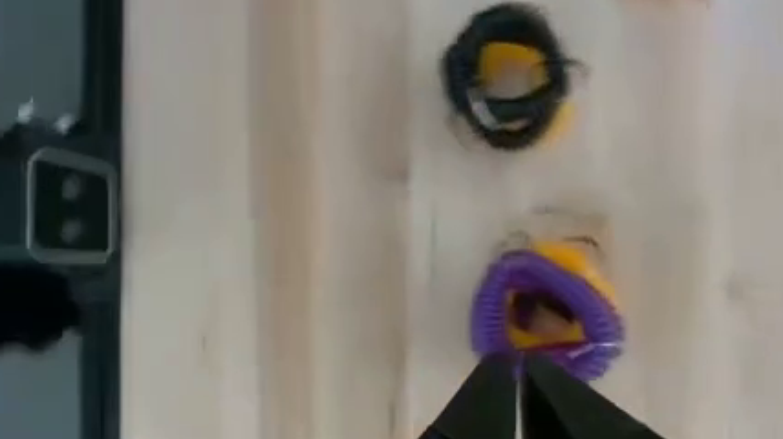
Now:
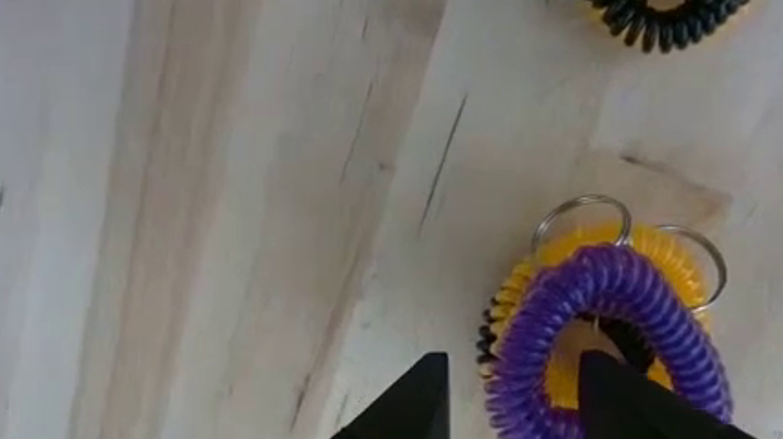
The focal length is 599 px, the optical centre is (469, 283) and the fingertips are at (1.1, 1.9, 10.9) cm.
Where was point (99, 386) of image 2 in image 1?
out of view
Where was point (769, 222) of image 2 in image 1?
[639, 219]
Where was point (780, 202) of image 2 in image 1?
[640, 206]
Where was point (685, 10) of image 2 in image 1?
[528, 124]
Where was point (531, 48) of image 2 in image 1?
[460, 171]
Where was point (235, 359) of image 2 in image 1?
[346, 404]
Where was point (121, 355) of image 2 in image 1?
[282, 421]
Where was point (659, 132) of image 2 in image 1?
[549, 191]
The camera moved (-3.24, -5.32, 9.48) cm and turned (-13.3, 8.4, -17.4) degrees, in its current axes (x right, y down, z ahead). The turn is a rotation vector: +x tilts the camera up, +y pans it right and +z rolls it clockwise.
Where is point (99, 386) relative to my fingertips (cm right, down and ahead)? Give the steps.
Match in image 1: out of view, so can't triangulate
Depth by eye ≈ 16.9 cm
Right of the camera ≈ -10.6 cm
Down from the camera ≈ 2.9 cm
From the fingertips = (right, down, depth) - fingertips = (-10.6, 2.9, 16.9) - (1.1, 1.9, 10.9) = (-11.7, 1.0, 6.0) cm
Between the fingers? no
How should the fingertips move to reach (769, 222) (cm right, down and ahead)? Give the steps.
Match in image 1: (639, 219)
Lens distortion: small
Corrected for the turn = (639, 219) rotated by (13.3, -8.4, 17.4) degrees = (586, 121)
Disparity in x = 586 - 769 = -183 px
Pixels from centre = 586 - 469 = 117 px
Depth = (focal length × move right - pixels from centre × move ahead) / disparity = (599 × (-3.24) - 117 × 9.48) / (-183) = (-1940.76 - 1109.16) / (-183) = -3049.92 / (-183) = 16.7 cm
Right of the camera = (x - centre x) × depth / focal length = (769 - 469) × 16.7 / 599 = 8.4 cm
Down from the camera = (y - centre y) × depth / focal length = (222 - 283) × 16.7 / 599 = -1.7 cm
From the fingertips = (right, down, depth) - fingertips = (8.4, -1.7, 16.7) - (1.1, 1.9, 10.9) = (7.3, -3.6, 5.8) cm
Between the fingers? no
